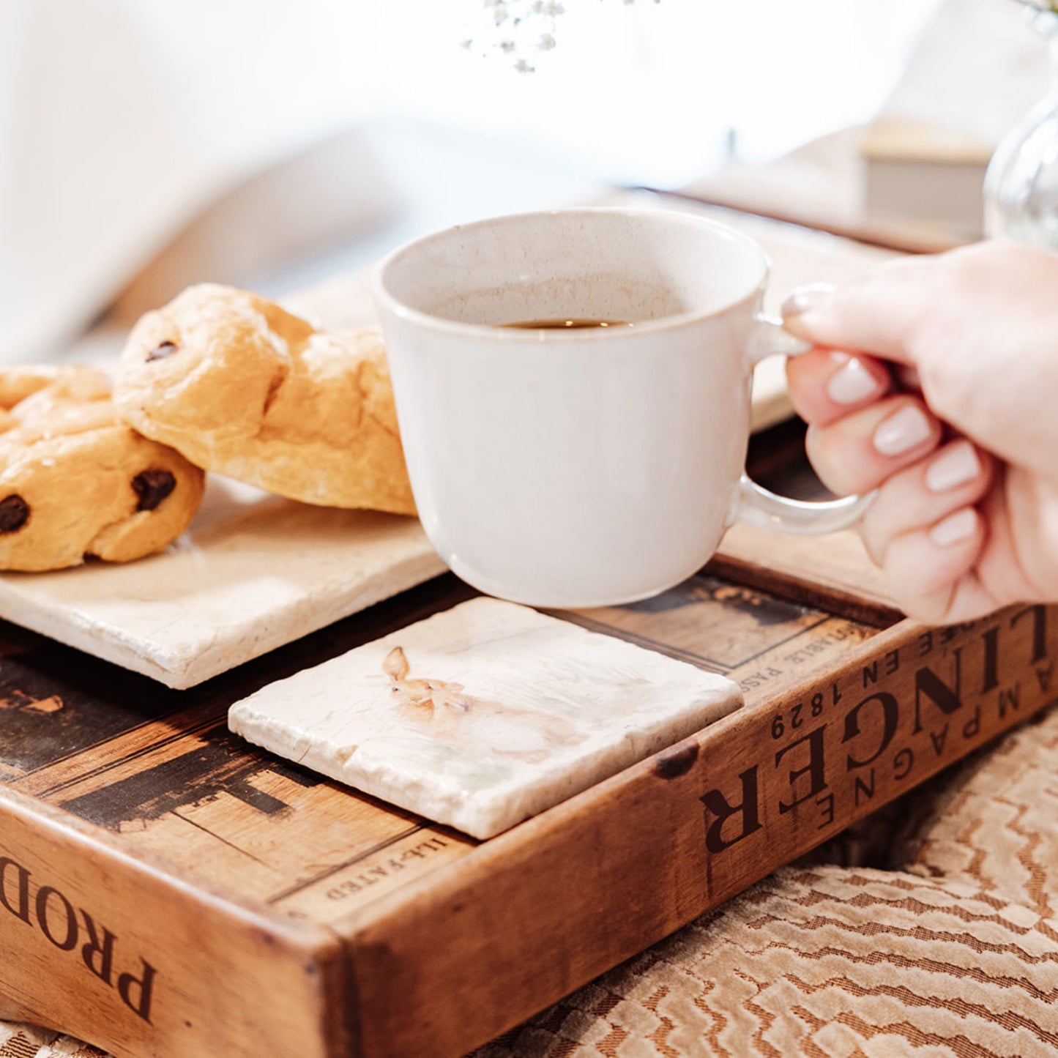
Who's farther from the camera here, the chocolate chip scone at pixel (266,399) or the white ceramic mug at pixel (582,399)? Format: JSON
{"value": "chocolate chip scone"}
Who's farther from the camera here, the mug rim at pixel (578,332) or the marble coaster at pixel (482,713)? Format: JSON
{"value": "marble coaster"}
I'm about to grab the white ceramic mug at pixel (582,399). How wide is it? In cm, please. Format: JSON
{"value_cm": 9.7}
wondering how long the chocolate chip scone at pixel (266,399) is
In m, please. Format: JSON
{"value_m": 0.091}
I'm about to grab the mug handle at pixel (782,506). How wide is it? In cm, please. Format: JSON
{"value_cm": 3.2}
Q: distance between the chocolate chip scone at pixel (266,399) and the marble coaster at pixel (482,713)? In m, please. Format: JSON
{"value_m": 0.129}
